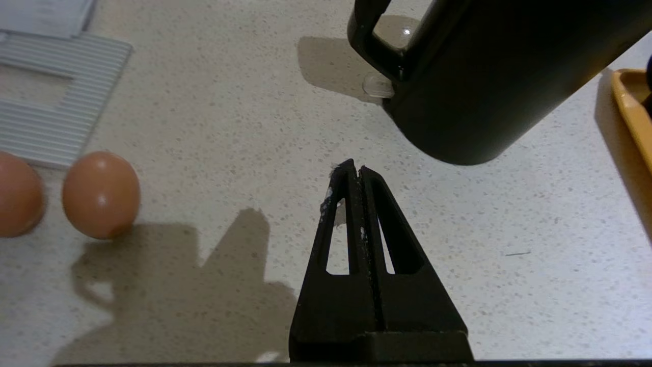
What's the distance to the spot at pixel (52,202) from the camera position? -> It's roughly 23.4 cm from the lens.
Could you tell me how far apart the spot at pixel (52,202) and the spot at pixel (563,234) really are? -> That's roughly 42.0 cm.
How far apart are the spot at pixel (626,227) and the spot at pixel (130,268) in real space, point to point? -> ~43.6 cm
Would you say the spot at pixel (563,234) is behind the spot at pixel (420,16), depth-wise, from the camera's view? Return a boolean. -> false
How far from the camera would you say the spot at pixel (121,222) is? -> Roughly 20.3 cm.
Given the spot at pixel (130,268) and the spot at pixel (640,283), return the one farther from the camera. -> The spot at pixel (640,283), by depth.
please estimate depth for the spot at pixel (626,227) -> Somewhere near 31.4 cm.
